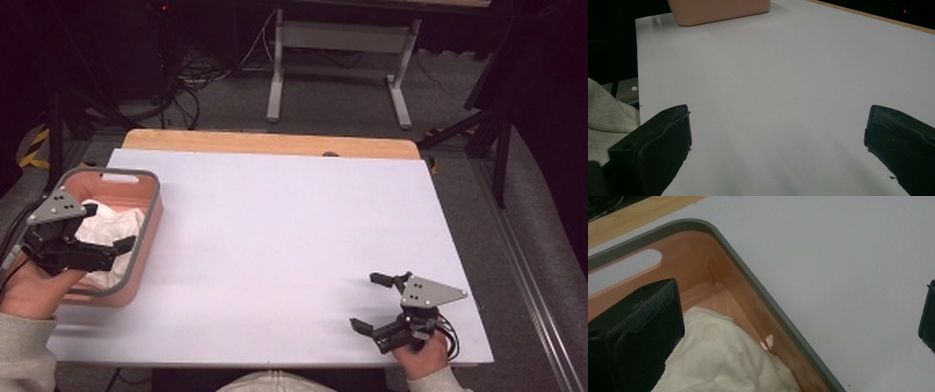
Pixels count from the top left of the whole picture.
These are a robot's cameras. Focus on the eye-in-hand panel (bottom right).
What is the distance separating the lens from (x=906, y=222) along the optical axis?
342 millimetres

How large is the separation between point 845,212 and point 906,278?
0.462ft

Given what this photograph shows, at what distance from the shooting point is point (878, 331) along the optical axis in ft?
0.821

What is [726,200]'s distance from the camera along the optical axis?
0.415 metres

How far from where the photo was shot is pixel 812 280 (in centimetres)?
30.0

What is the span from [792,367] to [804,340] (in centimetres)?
5.5

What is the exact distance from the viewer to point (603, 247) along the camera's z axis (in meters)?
0.384

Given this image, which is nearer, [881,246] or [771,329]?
[771,329]

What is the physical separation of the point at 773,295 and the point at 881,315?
0.123 metres

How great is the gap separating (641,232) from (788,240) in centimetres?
22.3

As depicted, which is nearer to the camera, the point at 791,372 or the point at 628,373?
the point at 628,373

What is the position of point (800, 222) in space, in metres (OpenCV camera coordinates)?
(0.058, -0.106, 0.367)

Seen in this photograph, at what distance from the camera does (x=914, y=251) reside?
12.12 inches

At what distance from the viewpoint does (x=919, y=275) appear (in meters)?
0.286

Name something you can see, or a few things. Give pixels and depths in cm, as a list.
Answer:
- basket (769,298): 18.2 cm
- cloth (723,389): 18.9 cm

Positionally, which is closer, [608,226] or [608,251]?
[608,251]

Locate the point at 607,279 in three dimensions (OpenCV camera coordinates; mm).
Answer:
(-200, -19, 343)

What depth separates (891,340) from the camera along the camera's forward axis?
0.794ft
